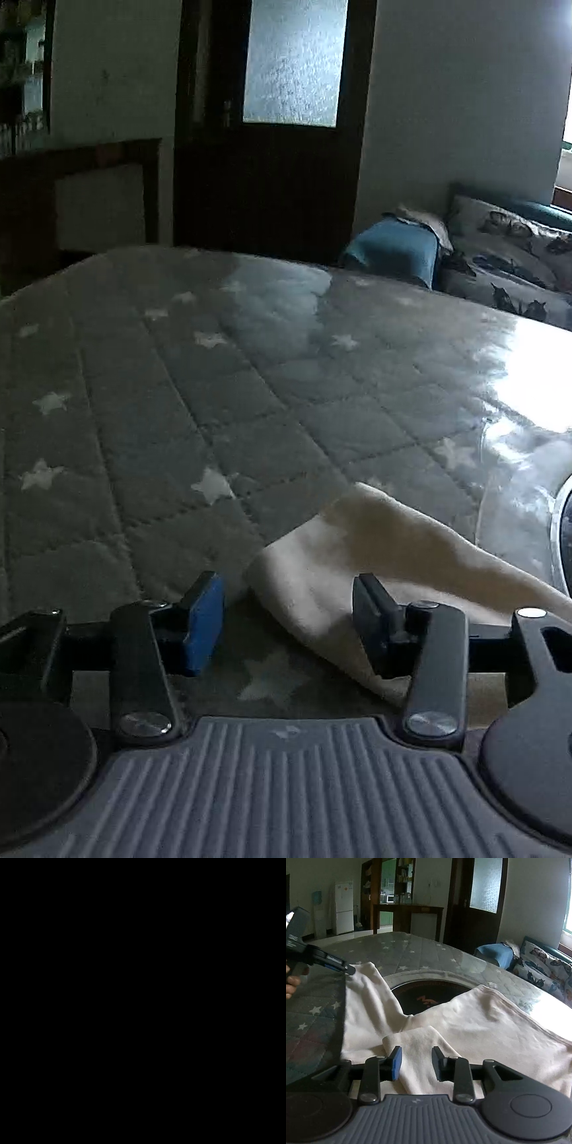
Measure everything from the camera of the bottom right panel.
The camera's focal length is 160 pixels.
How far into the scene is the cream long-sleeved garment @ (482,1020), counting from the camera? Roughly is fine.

11 inches

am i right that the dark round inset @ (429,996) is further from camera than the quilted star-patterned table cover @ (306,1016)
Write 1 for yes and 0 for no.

1

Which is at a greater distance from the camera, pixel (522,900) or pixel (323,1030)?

pixel (522,900)

